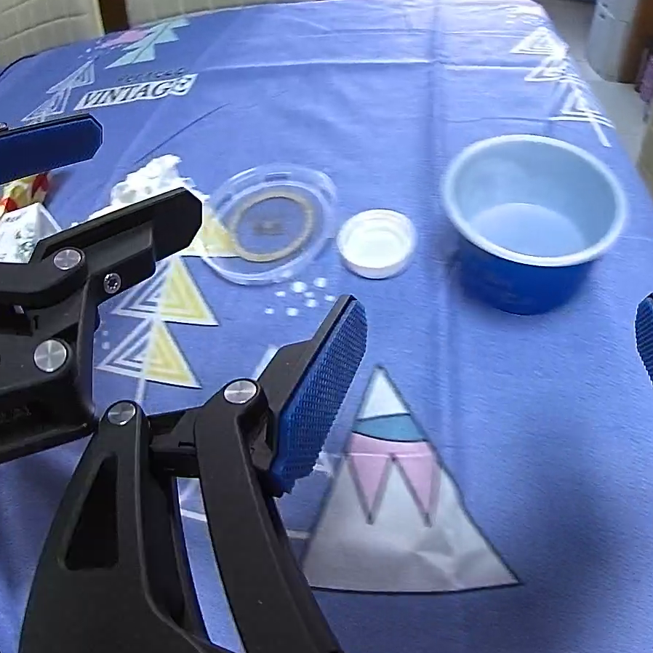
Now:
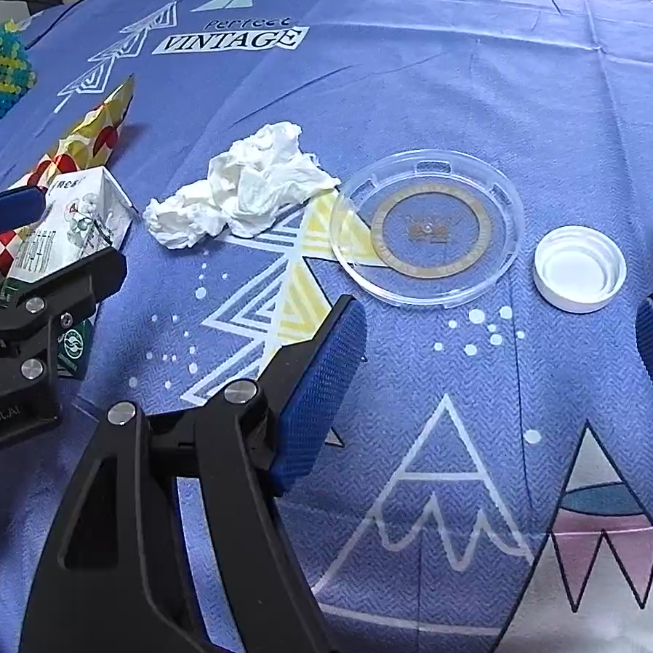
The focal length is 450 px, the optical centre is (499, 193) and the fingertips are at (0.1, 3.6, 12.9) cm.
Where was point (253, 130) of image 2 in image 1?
[144, 164]
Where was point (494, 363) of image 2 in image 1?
[308, 321]
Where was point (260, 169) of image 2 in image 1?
[148, 192]
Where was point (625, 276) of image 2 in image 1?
[416, 247]
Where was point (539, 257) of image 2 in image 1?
[348, 237]
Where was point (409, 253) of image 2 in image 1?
[254, 244]
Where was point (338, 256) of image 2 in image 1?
[204, 252]
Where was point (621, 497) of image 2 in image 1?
[406, 425]
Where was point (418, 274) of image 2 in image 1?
[258, 259]
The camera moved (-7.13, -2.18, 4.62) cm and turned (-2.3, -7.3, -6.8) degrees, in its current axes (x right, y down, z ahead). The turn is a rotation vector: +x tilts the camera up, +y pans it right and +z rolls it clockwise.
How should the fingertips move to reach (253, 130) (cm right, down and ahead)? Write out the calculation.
Match in image 1: (144, 164)
Lens distortion: too large to triangulate
Depth by eye ≈ 24.9 cm
Right of the camera ≈ -15.4 cm
Down from the camera ≈ -3.9 cm
Offset = (right, down, depth) − fingertips = (-15.4, -3.9, 24.9) − (0.1, 3.6, 12.9) = (-15.5, -7.5, 12.0) cm
Between the fingers? no
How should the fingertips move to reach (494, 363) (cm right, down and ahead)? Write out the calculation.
Match in image 1: (308, 321)
Lens distortion: too large to triangulate
Depth by eye ≈ 16.5 cm
Right of the camera ≈ -0.2 cm
Down from the camera ≈ 6.6 cm
Offset = (right, down, depth) − fingertips = (-0.2, 6.6, 16.5) − (0.1, 3.6, 12.9) = (-0.3, 3.0, 3.6) cm
Between the fingers? no
